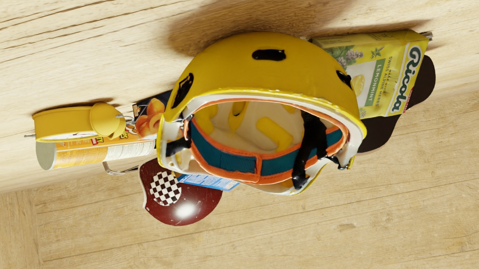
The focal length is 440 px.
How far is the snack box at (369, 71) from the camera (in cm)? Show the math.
Edges: (310, 39), (430, 39)
Real size: about 16.1 cm
Size in pixels = 430 - 310 = 120 px
Depth = focal length * real size / size in pixels = 440 * 16.1 / 120 = 59.0 cm
